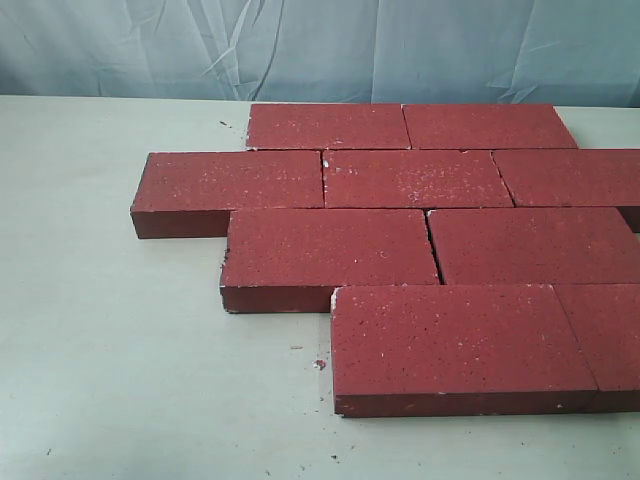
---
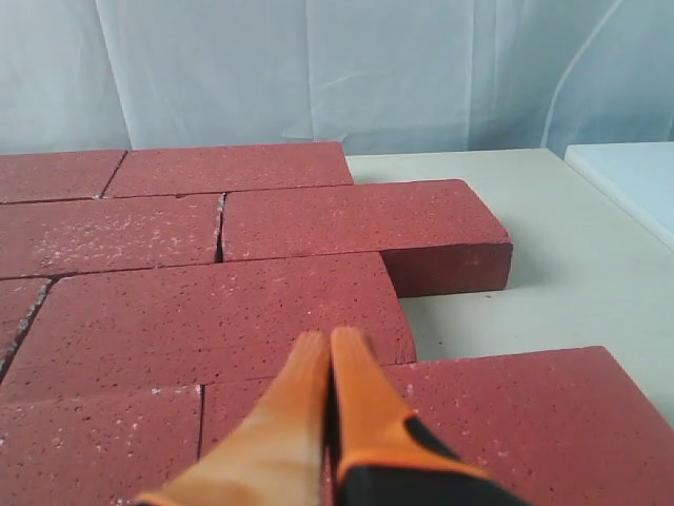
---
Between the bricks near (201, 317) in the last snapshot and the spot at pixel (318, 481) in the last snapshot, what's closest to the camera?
spot at pixel (318, 481) in the last snapshot
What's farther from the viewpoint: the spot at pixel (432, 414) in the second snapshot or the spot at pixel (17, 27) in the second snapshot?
spot at pixel (17, 27) in the second snapshot
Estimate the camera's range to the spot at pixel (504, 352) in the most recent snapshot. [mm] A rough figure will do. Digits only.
387
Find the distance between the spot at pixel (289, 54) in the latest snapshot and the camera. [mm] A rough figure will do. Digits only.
668
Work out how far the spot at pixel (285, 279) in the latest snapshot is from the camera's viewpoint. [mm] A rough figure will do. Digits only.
374
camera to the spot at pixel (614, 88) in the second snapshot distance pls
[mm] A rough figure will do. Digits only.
725
